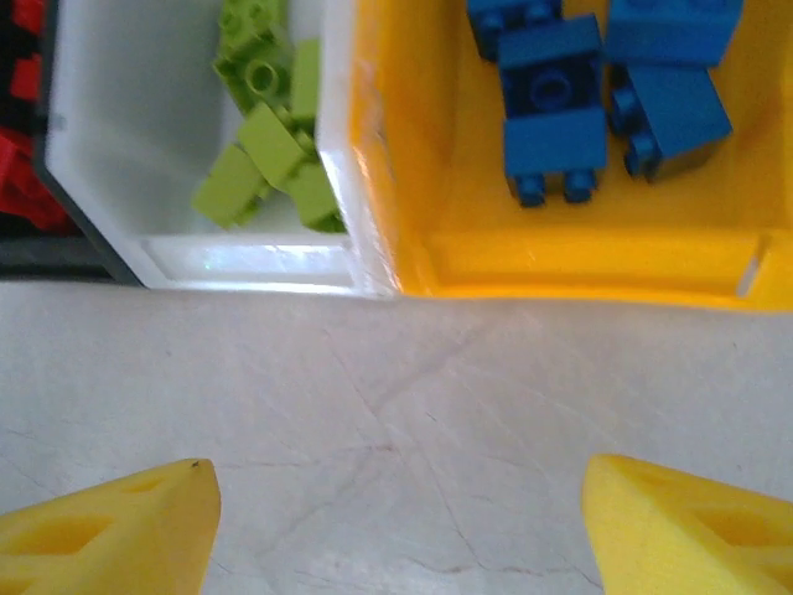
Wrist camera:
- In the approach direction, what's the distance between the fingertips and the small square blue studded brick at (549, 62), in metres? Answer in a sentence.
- Depth-wise, along the approach, the small square blue studded brick at (549, 62) lies in front of the fingers by 0.107 m.
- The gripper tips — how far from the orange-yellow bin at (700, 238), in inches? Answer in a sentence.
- Measured at the fingertips, my distance to the orange-yellow bin at (700, 238) is 4.1 in.
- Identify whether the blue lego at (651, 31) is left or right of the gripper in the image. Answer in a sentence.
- In this image, the blue lego at (651, 31) sits on the gripper's right.
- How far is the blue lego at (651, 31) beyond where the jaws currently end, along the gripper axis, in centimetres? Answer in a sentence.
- Measured along the approach axis, the fingertips are short of the blue lego at (651, 31) by 8.6 cm.
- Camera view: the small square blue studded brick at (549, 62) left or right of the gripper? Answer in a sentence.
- In this image, the small square blue studded brick at (549, 62) sits on the gripper's right.
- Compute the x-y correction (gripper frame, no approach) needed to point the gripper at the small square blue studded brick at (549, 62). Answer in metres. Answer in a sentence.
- In gripper coordinates, pointing the fingers straight at the small square blue studded brick at (549, 62) calls for a shift of 0.050 m right and 0.072 m up.
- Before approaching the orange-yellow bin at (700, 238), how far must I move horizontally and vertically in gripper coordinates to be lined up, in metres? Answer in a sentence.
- Aligning the claw with the orange-yellow bin at (700, 238) in the gripper frame takes 0.082 m right and 0.029 m up.
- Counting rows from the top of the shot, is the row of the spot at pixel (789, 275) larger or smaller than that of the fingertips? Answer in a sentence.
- The row number is smaller for the spot at pixel (789, 275).
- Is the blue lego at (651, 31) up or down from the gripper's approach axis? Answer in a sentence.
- For pointing at the blue lego at (651, 31), the required vertical shift in the gripper's frame is up.
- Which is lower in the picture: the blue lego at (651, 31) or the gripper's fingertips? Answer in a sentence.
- The gripper's fingertips are lower in the picture.
